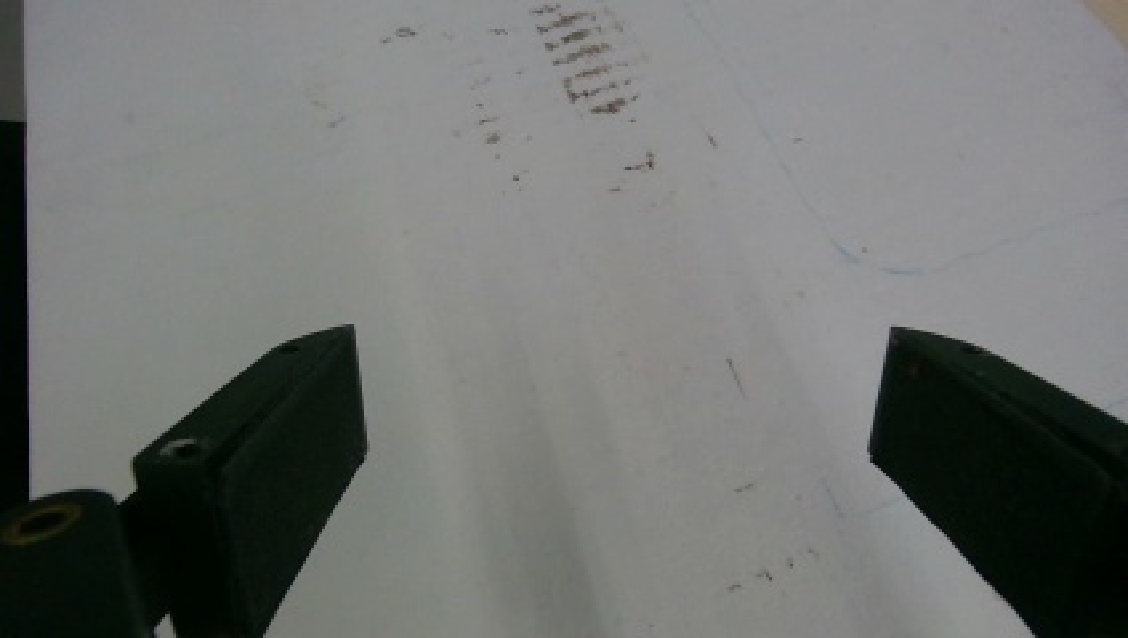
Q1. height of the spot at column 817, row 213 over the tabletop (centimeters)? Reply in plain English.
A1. It's 0.0 cm up.

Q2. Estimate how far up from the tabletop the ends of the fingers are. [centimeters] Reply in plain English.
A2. The tips are 9.6 cm up.

